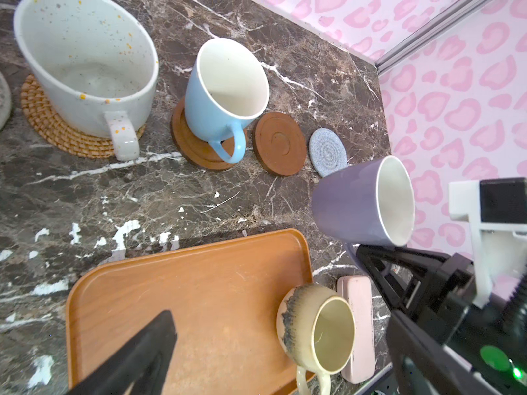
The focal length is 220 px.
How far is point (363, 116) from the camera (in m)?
0.572
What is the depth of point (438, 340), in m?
0.165
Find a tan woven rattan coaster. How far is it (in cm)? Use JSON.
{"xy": [56, 132], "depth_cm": 22.9}
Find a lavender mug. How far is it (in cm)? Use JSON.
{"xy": [353, 201], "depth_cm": 22.2}
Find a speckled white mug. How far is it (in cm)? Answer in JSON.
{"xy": [87, 68], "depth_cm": 24.4}
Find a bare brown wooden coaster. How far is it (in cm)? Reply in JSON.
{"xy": [279, 143], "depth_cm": 39.1}
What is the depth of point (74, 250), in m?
0.226
